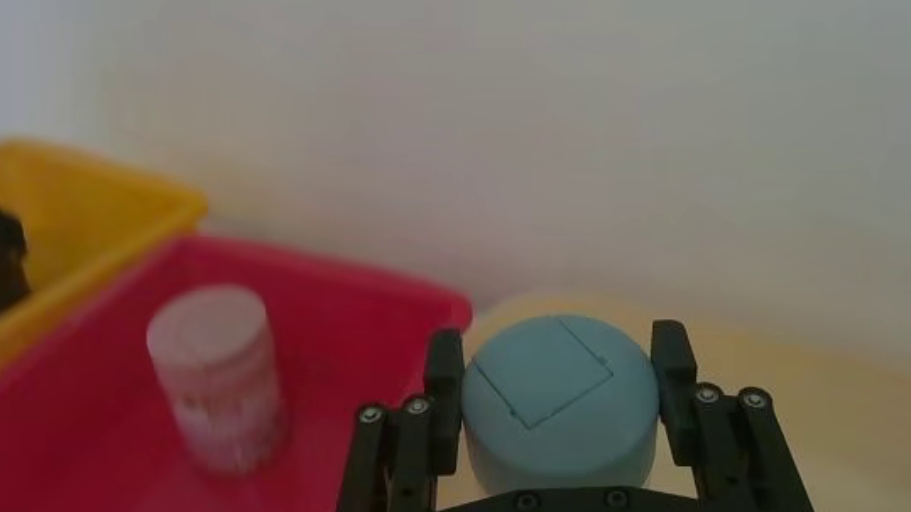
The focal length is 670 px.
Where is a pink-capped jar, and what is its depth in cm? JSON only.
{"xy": [212, 340], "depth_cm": 28.3}
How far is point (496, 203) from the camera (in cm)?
39.9
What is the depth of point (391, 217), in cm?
43.6
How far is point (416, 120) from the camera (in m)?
0.389
